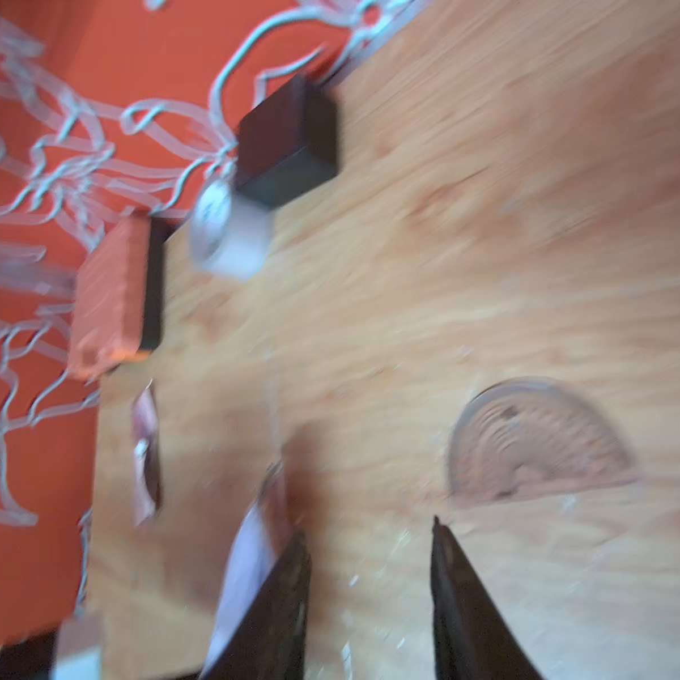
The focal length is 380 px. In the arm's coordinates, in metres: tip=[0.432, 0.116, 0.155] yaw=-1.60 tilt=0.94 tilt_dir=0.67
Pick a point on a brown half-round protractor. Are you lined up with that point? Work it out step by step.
Brown half-round protractor: pixel (540, 447)
Where the gripper would land if lowered straight down: (551, 480)
Offset right in the picture ≈ -0.004 m
Offset up in the picture ≈ 0.015 m
Picture right, in the arm's axes = (cos(yaw), sin(yaw)) = (cos(-1.60), sin(-1.60)) = (-0.029, -1.000)
Picture up, in the arm's axes = (-sin(yaw), cos(yaw)) = (1.000, -0.029)
Move = offset right * picture right + offset up * picture up = -0.004 * (-0.029, -1.000) + 0.015 * (1.000, -0.029) = (0.015, 0.004) m
Target = tip + move = (0.432, 0.116) + (0.015, 0.004) = (0.447, 0.120) m
Distance to move = sqrt(0.015^2 + 0.004^2) = 0.016 m
Lined up (within 0.02 m)? 0.016 < 0.02, so yes
